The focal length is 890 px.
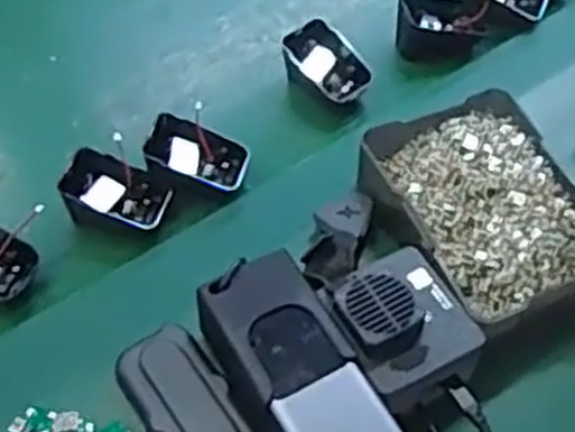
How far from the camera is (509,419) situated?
513 mm

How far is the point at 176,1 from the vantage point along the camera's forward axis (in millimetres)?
771

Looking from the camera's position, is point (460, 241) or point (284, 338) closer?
point (284, 338)

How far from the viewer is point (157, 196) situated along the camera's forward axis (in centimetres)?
60.7

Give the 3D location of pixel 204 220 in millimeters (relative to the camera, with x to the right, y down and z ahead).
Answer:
(-56, 3, 609)

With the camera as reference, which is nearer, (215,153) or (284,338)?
(284,338)

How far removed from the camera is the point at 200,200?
0.61 metres

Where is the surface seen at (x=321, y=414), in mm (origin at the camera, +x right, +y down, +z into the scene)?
(18, 104, 465)

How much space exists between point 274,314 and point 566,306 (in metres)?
0.19

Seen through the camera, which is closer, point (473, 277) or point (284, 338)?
point (284, 338)

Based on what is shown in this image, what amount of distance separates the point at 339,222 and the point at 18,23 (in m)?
0.35

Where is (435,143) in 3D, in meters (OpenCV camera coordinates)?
(0.099, -0.049, 0.600)

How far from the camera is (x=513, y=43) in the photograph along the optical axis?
712 millimetres

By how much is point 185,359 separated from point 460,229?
0.19 meters

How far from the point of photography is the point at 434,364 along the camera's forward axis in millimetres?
494

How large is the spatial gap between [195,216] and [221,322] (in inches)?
5.40

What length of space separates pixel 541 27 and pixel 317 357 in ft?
1.25

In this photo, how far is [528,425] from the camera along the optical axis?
514 mm

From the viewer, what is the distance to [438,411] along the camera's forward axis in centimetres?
52.0

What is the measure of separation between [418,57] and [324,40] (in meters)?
0.08

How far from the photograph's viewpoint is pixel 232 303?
1.629 ft

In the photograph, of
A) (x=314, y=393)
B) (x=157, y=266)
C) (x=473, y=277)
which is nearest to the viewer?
(x=314, y=393)

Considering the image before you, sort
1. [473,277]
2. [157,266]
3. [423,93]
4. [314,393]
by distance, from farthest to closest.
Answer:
[423,93] → [157,266] → [473,277] → [314,393]
